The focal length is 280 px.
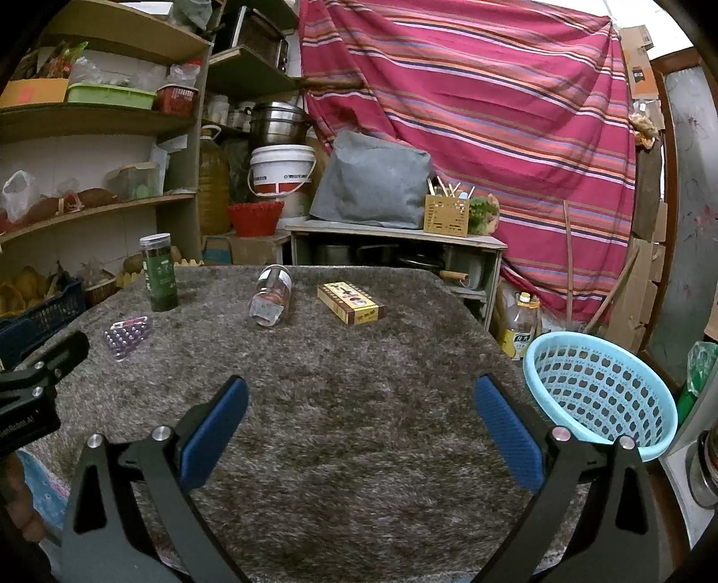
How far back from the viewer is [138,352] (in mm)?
268

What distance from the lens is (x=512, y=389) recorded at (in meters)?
0.232

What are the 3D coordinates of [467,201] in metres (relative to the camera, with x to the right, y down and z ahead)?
(0.353, -0.305, 0.828)

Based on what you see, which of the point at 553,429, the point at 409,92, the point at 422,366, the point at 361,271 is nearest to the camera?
the point at 553,429

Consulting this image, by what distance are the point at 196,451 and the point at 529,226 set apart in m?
1.448

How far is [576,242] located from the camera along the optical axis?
1102 mm

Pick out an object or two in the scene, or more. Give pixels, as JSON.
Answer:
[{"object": "light blue basket", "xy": [601, 395]}]

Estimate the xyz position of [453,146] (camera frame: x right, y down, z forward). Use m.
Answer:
(0.419, -0.667, 1.075)

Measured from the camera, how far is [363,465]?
16.5 centimetres

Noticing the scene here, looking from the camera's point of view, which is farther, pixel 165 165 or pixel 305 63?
pixel 305 63

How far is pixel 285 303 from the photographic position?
37.3 cm

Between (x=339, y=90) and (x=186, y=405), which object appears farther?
(x=339, y=90)

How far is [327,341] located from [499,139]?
4.079 ft

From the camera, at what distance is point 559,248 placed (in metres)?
1.135

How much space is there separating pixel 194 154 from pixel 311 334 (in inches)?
35.35

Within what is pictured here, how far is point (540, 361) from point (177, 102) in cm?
118.9

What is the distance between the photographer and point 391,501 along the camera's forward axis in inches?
5.42

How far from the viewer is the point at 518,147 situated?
101.4 centimetres
